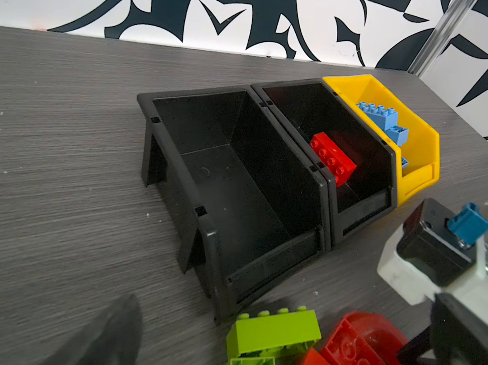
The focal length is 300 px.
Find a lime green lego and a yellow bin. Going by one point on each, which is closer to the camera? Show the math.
Lime green lego: at (282, 335), depth ≈ 21.4 cm
Yellow bin: at (358, 89), depth ≈ 48.2 cm
Compare the depths: 21.4 < 48.2
Closer: lime green lego
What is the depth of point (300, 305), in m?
0.266
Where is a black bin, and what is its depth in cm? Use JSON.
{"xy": [243, 190], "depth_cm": 32.9}
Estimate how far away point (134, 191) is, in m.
0.287
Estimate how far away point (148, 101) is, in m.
0.258
